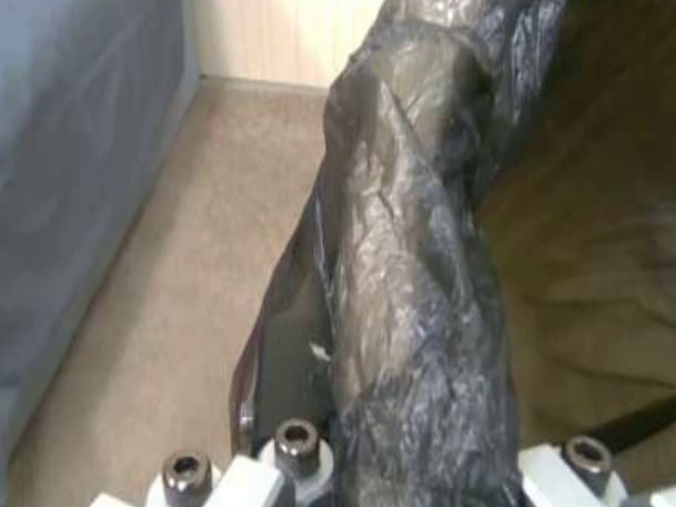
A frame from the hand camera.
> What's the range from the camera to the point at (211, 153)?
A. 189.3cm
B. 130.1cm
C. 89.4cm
C
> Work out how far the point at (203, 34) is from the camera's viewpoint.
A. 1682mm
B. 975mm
B
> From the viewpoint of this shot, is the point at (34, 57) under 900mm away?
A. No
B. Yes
B
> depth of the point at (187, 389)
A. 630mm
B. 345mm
A
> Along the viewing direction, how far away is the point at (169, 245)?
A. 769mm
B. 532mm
A
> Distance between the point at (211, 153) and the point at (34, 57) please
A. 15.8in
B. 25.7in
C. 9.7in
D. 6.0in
A
